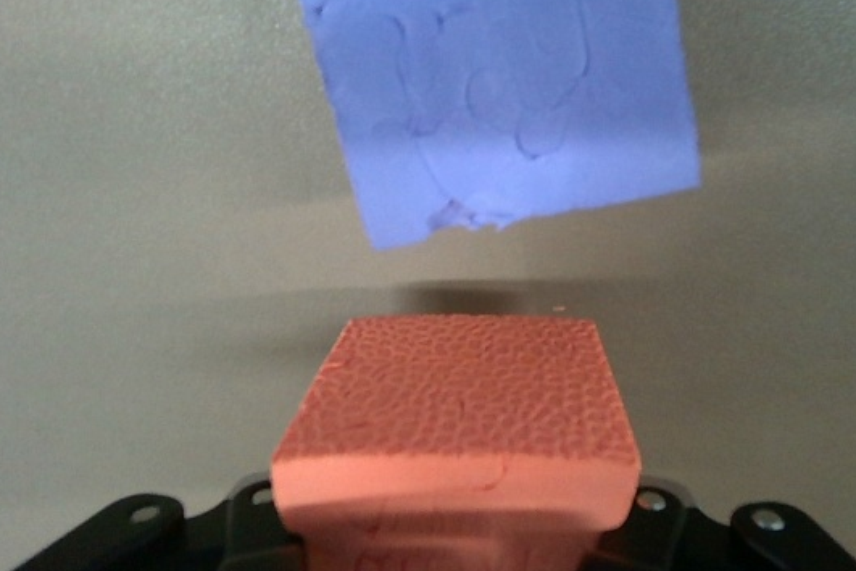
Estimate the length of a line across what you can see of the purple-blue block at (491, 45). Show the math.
Physical span: about 5.9 cm
Opposite edges: (326, 84), (674, 2)
Apparent span = sqrt((674 - 326)^2 + (84 - 2)^2) = 358 px
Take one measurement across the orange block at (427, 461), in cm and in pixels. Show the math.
Physical span: about 5.7 cm
Opposite edges: (273, 461), (639, 461)
Apparent span = 639 - 273 = 366 px
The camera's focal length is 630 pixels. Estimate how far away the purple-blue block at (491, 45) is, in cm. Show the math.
Depth = focal length * physical span / apparent span = 630 * 5.9 / 358 = 10.4 cm
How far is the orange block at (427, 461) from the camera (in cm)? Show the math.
Depth = focal length * physical span / apparent span = 630 * 5.7 / 366 = 9.8 cm
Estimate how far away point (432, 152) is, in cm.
10.9
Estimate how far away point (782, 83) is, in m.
0.162
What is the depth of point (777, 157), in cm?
16.8
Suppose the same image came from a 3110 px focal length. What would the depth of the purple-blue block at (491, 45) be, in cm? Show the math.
Depth = focal length * physical span / apparent span = 3110 * 5.9 / 358 = 51.3 cm
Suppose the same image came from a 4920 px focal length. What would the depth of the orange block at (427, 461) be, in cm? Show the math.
Depth = focal length * physical span / apparent span = 4920 * 5.7 / 366 = 76.6 cm
